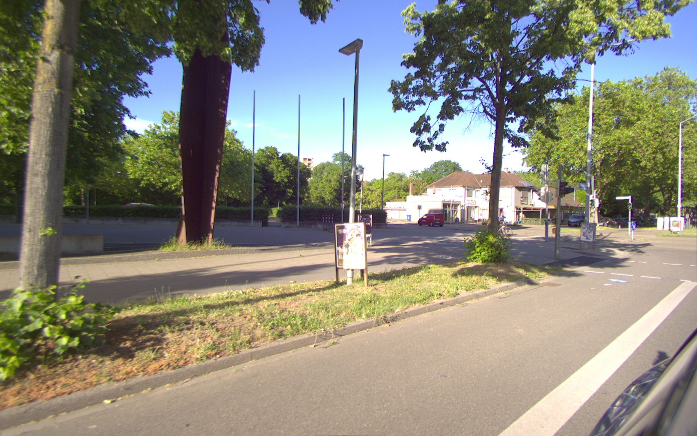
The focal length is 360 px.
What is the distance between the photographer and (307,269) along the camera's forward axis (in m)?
8.93

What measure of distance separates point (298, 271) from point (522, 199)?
6547 centimetres

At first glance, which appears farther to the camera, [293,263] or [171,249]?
[171,249]

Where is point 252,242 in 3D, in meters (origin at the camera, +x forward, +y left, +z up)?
(15.03, 3.81, -1.16)

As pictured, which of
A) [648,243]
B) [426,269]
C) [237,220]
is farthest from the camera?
[237,220]

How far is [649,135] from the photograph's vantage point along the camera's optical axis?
3231 centimetres

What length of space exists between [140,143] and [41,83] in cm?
3545

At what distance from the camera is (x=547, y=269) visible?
1012cm

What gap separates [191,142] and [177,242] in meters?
3.19

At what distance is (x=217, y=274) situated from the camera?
784cm

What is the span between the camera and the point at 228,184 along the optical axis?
3983 centimetres

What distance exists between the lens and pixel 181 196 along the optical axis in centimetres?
1148

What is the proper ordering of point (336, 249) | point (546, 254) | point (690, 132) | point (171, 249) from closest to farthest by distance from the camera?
point (336, 249) < point (171, 249) < point (546, 254) < point (690, 132)

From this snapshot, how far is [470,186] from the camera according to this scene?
2675 inches

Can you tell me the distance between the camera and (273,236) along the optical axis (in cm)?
1791

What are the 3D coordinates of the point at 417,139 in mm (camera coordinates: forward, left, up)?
(10760, -2188, 2138)

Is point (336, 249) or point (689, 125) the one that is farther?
point (689, 125)

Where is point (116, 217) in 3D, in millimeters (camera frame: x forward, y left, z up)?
(26654, 16808, -278)

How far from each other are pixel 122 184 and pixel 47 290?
56.3 meters

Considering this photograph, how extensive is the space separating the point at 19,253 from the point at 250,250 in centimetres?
612

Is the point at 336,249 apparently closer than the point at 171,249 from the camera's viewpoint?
Yes

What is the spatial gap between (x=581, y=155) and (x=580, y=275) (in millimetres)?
38389

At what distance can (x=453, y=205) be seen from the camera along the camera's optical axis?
6208cm
